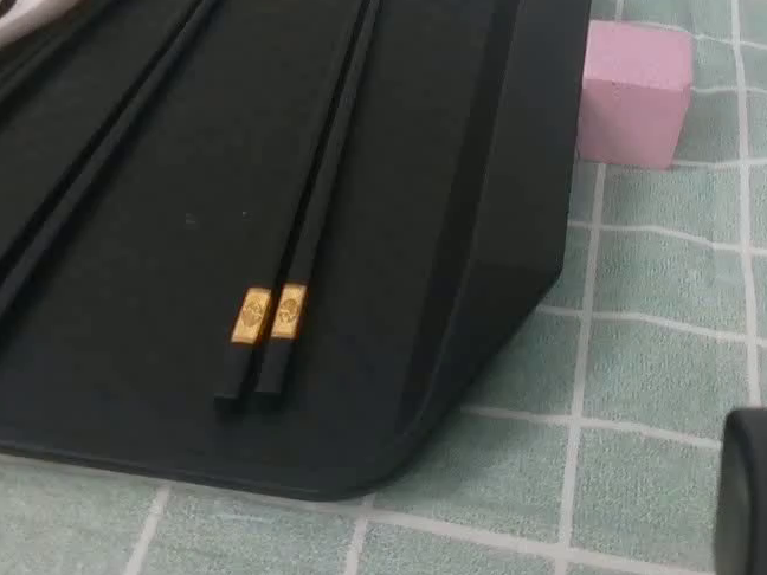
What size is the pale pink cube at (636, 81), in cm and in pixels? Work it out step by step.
Physical span ~ 4.9 cm
Edge pixels: (628, 165), (643, 24)
Apparent span = sqrt((643 - 628)**2 + (165 - 24)**2) = 142 px
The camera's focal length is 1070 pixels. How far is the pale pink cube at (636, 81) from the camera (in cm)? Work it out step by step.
Depth = focal length * physical span / apparent span = 1070 * 4.9 / 142 = 36.9 cm
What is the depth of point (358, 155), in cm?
35.1
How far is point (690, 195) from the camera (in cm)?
34.9
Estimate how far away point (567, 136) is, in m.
0.319
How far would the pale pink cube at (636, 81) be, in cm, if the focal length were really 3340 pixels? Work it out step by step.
Depth = focal length * physical span / apparent span = 3340 * 4.9 / 142 = 115.3 cm
